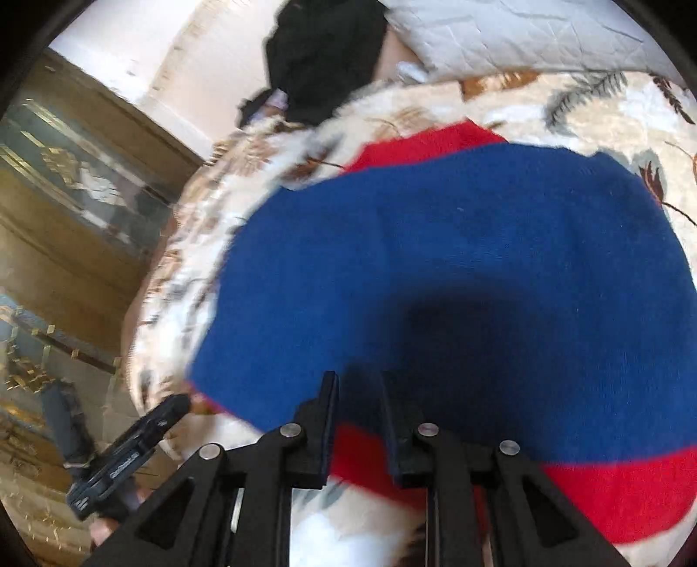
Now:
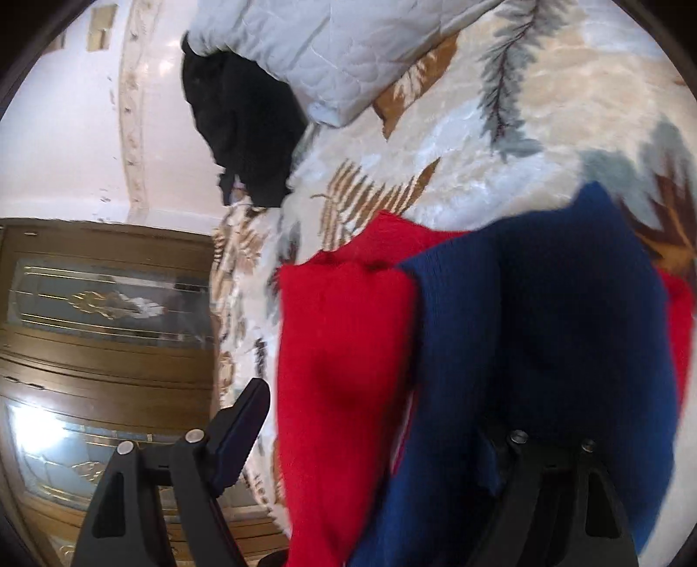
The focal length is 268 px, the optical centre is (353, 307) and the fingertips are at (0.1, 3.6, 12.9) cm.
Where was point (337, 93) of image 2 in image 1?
[447, 60]
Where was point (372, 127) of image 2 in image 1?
[452, 93]
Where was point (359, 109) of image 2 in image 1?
[448, 78]
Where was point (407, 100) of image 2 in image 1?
[487, 89]
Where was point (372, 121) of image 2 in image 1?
[453, 90]
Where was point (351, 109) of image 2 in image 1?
[445, 75]
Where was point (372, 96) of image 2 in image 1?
[465, 76]
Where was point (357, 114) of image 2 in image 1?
[443, 81]
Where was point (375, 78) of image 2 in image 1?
[475, 67]
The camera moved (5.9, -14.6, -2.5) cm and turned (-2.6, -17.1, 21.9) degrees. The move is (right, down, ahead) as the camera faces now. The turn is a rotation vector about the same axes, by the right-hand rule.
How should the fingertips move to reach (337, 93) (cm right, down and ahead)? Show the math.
In image 1: (447, 60)
Lens distortion: too large to triangulate
Depth ≈ 19.6 cm
Right of the camera ≈ -1.5 cm
Down from the camera ≈ -20.6 cm
Offset = (right, down, depth) - fingertips = (-1.5, -20.6, 19.6) - (0.1, 3.6, 12.9) = (-1.6, -24.2, 6.7) cm
If I closed now, would that point be between the fingertips? no
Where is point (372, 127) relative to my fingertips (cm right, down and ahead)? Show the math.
In image 1: (452, 93)
Lens distortion: too large to triangulate
Depth ≈ 22.5 cm
Right of the camera ≈ 2.0 cm
Down from the camera ≈ -18.2 cm
Offset = (right, down, depth) - fingertips = (2.0, -18.2, 22.5) - (0.1, 3.6, 12.9) = (1.9, -21.8, 9.6) cm
If I closed now, would that point be between the fingertips? no
